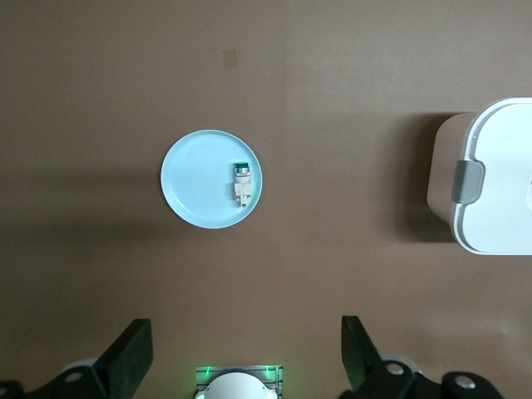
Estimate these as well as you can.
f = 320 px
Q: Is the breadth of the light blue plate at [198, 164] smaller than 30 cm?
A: Yes.
